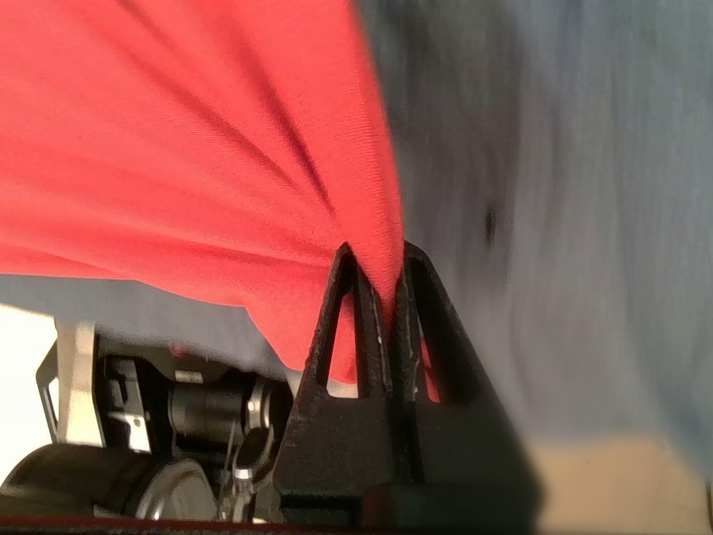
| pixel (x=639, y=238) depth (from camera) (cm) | 15.0 |
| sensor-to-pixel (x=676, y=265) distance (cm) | 15.1 |
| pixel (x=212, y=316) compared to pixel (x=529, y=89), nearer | pixel (x=529, y=89) |
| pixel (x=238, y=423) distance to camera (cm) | 71.2 |
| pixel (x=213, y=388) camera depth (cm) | 68.7 |
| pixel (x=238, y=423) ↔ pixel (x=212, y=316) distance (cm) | 53.8 |
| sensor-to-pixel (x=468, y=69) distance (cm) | 13.3 |
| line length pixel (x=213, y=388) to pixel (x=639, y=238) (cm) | 64.0 |
